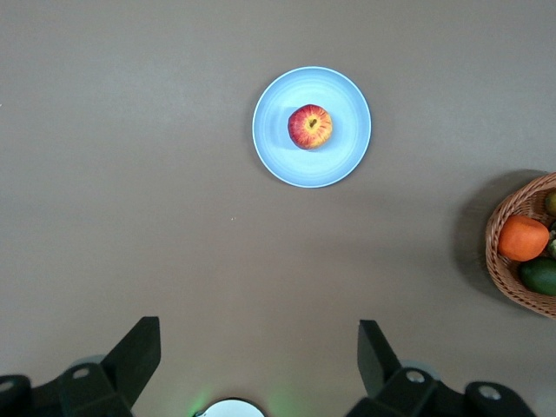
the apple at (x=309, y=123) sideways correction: 0.054 m to the right
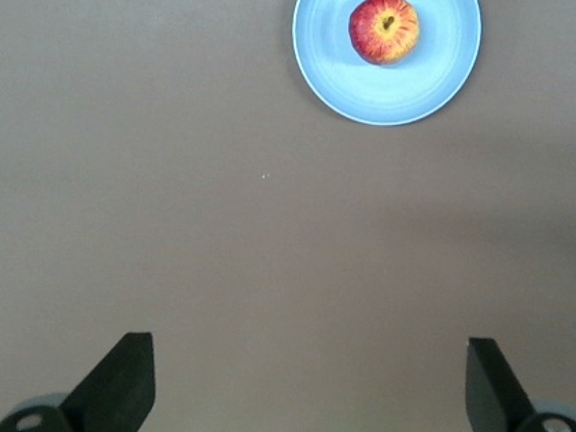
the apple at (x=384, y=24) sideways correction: 0.048 m to the right
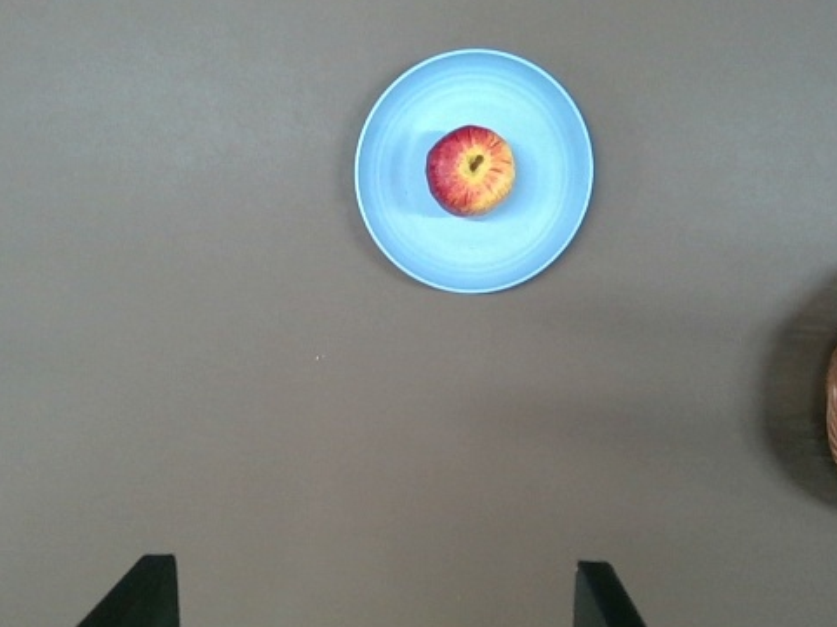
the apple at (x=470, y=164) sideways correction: 0.049 m to the right
